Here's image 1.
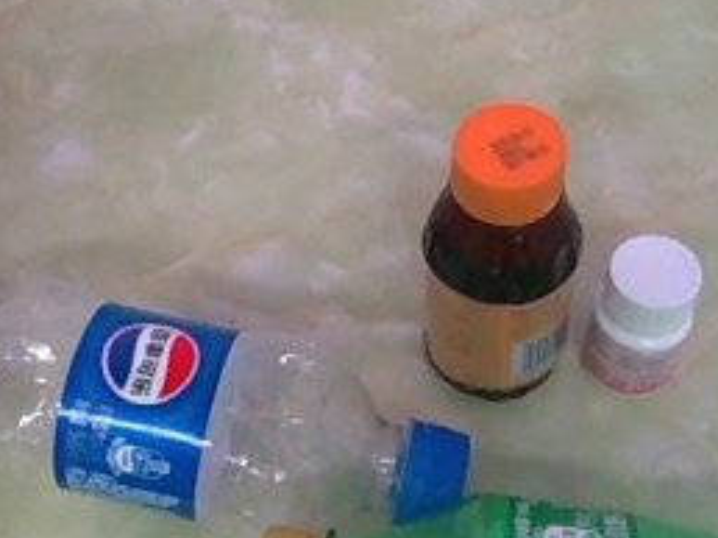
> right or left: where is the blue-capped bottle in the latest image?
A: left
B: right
A
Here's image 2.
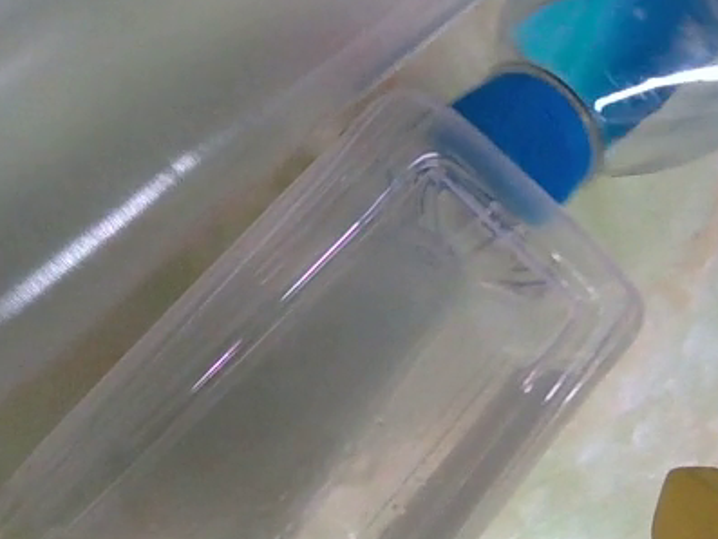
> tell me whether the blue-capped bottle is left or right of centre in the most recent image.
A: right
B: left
A
